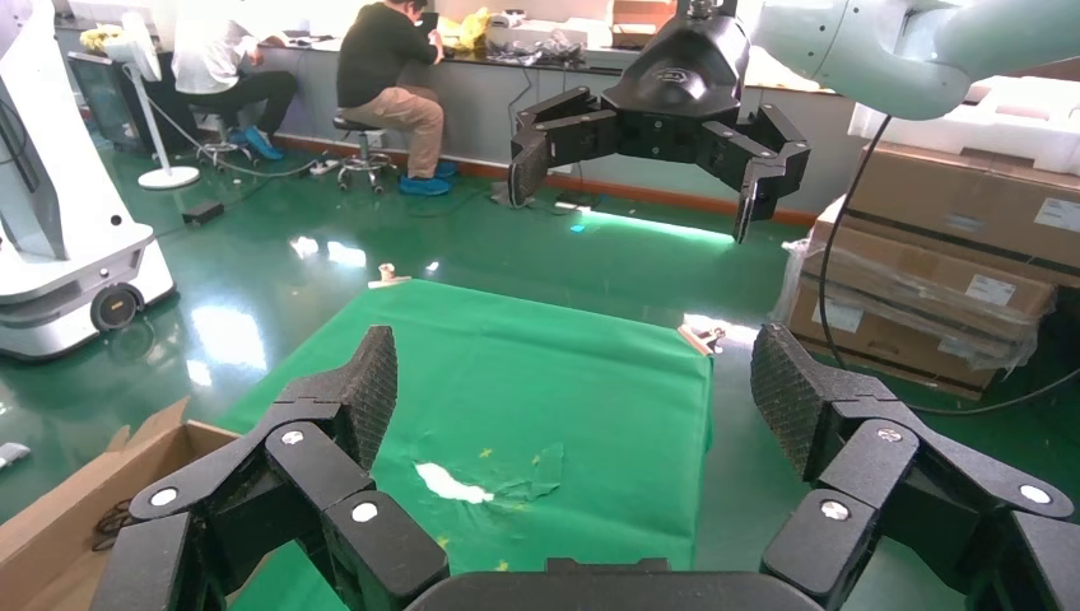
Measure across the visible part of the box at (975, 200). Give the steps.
Physical size ≈ 28.8 cm
Endpoints: (961, 257), (987, 158)
Apparent size = √((987 − 961)² + (257 − 158)²) = 102 px
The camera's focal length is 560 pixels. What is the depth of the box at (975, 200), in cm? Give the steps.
Depth = focal length × physical size ÷ apparent size = 560 × 28.8 ÷ 102 = 158.1 cm
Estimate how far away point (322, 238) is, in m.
3.02
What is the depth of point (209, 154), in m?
4.01
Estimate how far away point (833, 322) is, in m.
2.00
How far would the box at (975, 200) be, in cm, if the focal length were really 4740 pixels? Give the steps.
Depth = focal length × physical size ÷ apparent size = 4740 × 28.8 ÷ 102 = 1338.4 cm
